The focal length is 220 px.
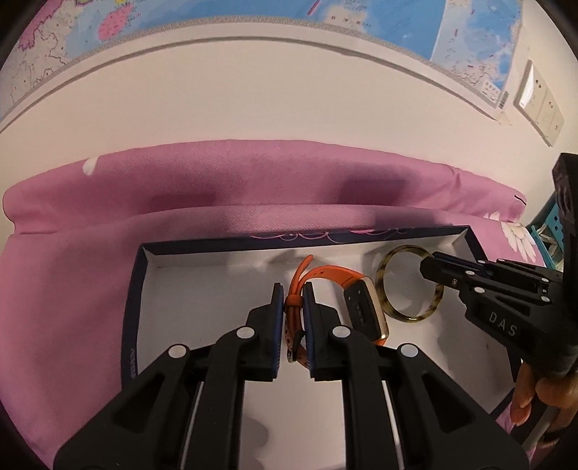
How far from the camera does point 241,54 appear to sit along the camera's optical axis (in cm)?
12.8

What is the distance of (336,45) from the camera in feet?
0.416

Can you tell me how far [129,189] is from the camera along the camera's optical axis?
17.5 cm

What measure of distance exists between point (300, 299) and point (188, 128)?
6.77 inches

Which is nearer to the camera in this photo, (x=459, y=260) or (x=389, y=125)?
(x=459, y=260)

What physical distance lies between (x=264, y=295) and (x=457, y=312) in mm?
174

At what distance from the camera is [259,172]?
7.61 inches

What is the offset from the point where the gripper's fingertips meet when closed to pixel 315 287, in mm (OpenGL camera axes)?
(17, -3, -21)

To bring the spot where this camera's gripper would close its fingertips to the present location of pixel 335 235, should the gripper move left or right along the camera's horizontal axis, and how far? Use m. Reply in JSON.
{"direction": "right", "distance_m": 0.031}

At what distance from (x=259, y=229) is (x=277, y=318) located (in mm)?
82

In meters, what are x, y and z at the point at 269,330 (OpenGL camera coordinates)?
(-0.009, -0.039, -0.083)

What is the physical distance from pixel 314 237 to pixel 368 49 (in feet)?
0.536

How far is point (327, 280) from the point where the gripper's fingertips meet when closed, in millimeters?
36

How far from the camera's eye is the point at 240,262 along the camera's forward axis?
0.151 m

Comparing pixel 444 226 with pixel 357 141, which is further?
pixel 357 141

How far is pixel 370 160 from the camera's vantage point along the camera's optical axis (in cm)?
20.6

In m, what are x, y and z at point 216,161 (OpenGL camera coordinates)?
(-0.066, 0.063, -0.182)

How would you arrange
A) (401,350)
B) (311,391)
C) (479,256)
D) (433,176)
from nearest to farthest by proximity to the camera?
(401,350) < (311,391) < (479,256) < (433,176)

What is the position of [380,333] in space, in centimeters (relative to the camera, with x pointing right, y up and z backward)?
(5.2, -5.8, -11.3)

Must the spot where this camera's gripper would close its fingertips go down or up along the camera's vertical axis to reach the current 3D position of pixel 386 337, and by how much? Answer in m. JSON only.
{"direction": "down", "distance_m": 0.026}

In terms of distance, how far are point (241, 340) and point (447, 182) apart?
0.291m

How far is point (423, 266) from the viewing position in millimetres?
157

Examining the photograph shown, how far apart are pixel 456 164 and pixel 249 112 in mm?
271

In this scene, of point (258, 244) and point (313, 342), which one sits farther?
point (258, 244)

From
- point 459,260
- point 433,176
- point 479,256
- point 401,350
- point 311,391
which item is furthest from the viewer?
point 433,176

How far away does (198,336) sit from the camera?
121 mm

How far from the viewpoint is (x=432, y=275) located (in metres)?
0.147
